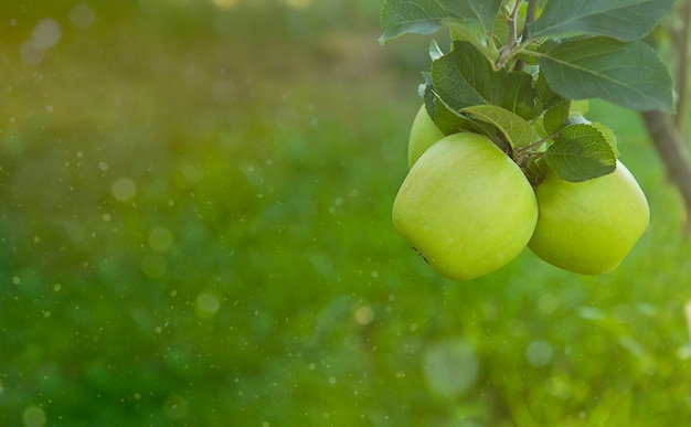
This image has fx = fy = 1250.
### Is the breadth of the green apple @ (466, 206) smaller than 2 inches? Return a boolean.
False

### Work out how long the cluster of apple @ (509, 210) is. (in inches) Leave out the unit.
5.1

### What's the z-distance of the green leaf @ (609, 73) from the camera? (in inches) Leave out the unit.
22.6

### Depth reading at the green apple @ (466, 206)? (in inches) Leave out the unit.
25.0

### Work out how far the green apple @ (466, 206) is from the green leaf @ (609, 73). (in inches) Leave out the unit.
4.1

